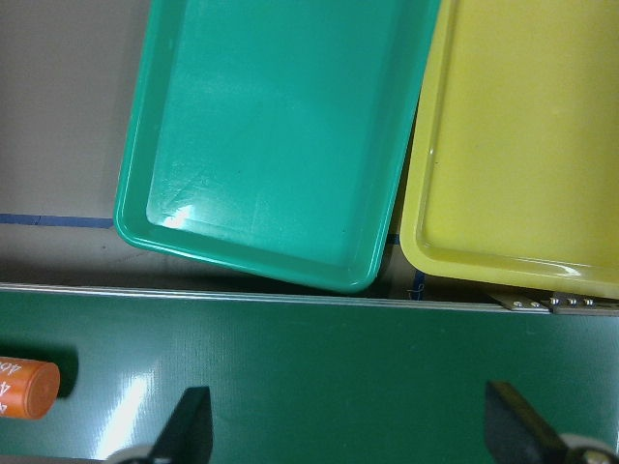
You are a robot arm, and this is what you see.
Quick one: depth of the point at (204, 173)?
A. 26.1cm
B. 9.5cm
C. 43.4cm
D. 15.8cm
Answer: C
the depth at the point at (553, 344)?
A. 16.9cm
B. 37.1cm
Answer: B
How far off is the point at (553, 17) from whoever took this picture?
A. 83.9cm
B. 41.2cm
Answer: B
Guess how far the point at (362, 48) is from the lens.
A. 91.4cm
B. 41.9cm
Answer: B
